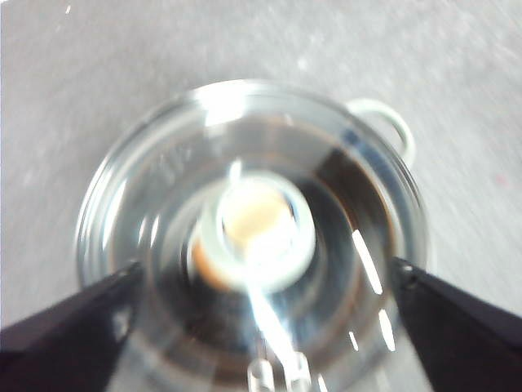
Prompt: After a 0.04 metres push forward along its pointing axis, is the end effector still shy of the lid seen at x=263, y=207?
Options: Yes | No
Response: Yes

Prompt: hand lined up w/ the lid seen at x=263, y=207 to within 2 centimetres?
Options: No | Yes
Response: Yes

